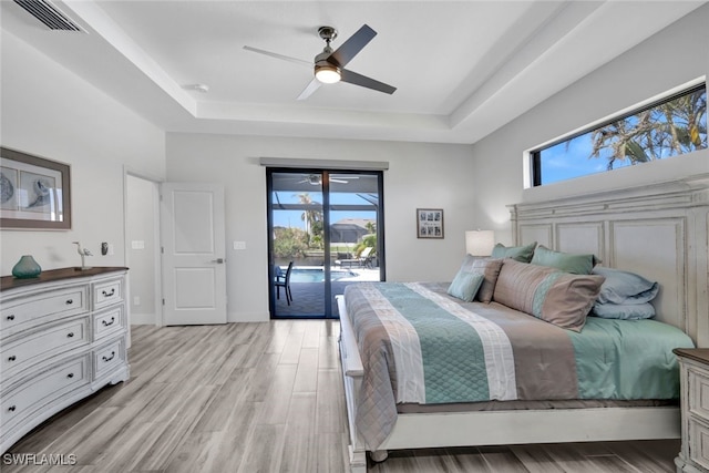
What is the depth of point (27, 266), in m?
2.01
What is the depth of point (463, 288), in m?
2.61
